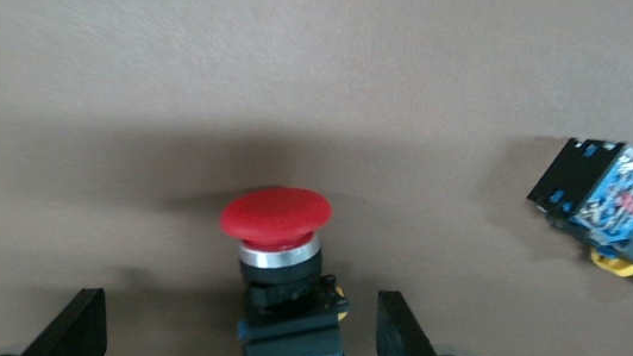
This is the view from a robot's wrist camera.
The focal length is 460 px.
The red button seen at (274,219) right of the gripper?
yes
